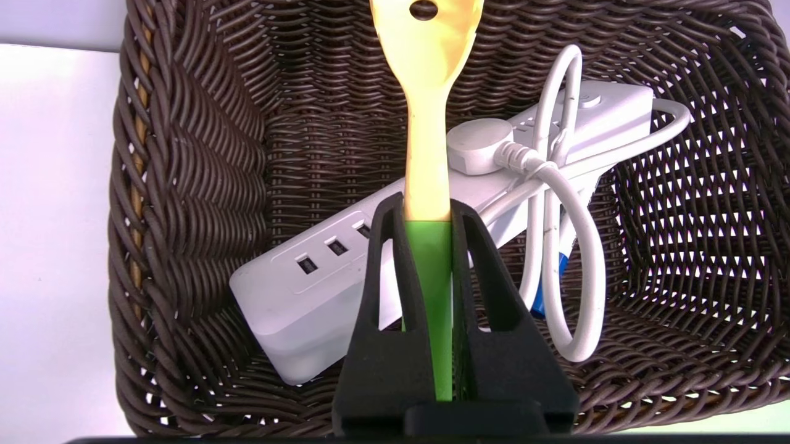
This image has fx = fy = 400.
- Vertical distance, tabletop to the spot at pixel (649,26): 0.090 metres.
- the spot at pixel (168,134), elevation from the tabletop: 0.095 metres.
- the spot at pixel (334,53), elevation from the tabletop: 0.049 metres.
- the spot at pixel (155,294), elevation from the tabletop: 0.097 metres.
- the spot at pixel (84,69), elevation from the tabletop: 0.000 metres.
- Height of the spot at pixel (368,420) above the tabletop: 0.167 metres.
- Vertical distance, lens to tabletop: 0.241 metres.
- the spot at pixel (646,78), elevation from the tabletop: 0.060 metres.
